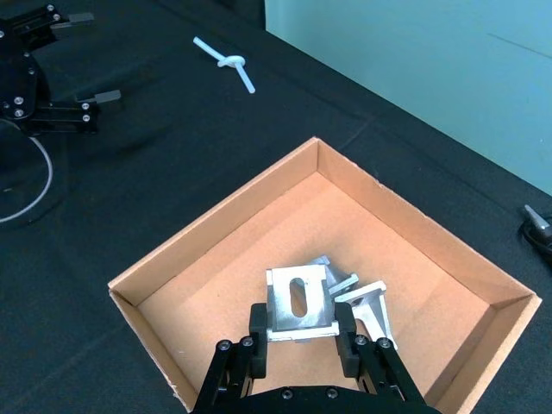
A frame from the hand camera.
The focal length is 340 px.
Please report the distance between the lens and the point at (140, 335).
a) 21.0 centimeters
b) 14.2 centimeters
c) 9.5 centimeters
a) 21.0 centimeters
If you measured straight from the point at (329, 123) to the point at (191, 217) with a ruler, what would you get?
a) 8.6 centimeters
b) 17.5 centimeters
b) 17.5 centimeters
camera to the point at (329, 123) longer than camera to the point at (150, 206)?
a) Yes
b) No
a) Yes
In the actual world, the point at (96, 73) is how far from the point at (21, 299)?
a) 28.8 centimeters
b) 14.8 centimeters
a) 28.8 centimeters
distance from camera to the point at (366, 14)?
a) 235.4 centimeters
b) 66.1 centimeters
c) 124.8 centimeters
d) 35.1 centimeters
b) 66.1 centimeters
What depth does the camera see the point at (21, 299) at?
a) 26.3 centimeters
b) 17.2 centimeters
a) 26.3 centimeters
Depth estimate for the point at (191, 217), please.
a) 63.8 centimeters
b) 30.2 centimeters
c) 283.4 centimeters
d) 134.4 centimeters
b) 30.2 centimeters
